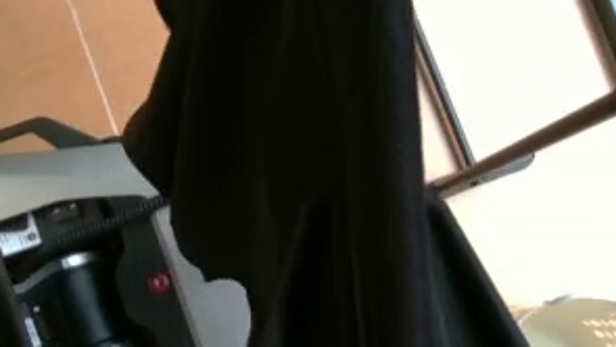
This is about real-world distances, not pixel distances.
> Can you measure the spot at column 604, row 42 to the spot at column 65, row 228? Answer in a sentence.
The spot at column 604, row 42 and the spot at column 65, row 228 sit about 103.1 centimetres from each other.
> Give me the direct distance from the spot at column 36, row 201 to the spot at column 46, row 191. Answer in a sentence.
The distance separating the spot at column 36, row 201 and the spot at column 46, row 191 is roughly 2.1 centimetres.
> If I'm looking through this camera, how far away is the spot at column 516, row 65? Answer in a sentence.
The spot at column 516, row 65 appears at a camera distance of 129.3 centimetres.
